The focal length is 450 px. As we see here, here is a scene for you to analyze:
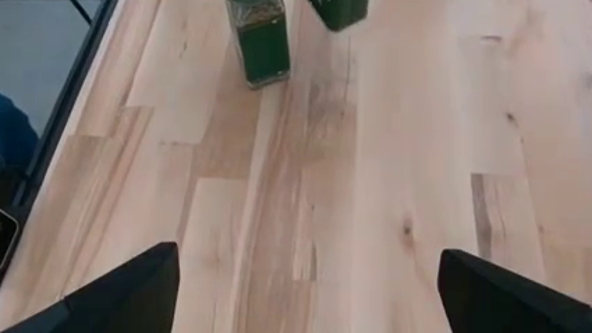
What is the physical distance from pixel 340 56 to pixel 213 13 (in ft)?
0.50

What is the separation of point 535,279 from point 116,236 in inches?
12.54

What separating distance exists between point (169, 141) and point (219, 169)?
58 millimetres

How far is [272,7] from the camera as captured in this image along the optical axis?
14.29 inches

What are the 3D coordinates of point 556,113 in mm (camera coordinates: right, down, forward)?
(222, -45, 401)

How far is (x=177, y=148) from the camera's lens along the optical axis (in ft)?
1.31

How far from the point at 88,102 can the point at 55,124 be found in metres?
0.04

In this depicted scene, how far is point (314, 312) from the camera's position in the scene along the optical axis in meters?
0.32

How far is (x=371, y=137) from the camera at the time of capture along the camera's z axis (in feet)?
1.30

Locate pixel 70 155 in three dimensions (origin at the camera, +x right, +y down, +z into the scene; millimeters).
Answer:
(-207, -10, 402)

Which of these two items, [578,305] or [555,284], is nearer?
[578,305]

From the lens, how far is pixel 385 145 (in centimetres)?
39.2

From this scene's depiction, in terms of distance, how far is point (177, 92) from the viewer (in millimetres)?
435

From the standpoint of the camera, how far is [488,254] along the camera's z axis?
337 mm

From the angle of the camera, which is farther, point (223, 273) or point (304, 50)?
point (304, 50)

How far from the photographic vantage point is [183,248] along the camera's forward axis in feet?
1.14

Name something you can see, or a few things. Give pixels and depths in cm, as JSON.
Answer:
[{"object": "green-lidded jar", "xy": [256, 16], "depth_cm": 36.2}]

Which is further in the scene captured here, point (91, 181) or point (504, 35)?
point (504, 35)
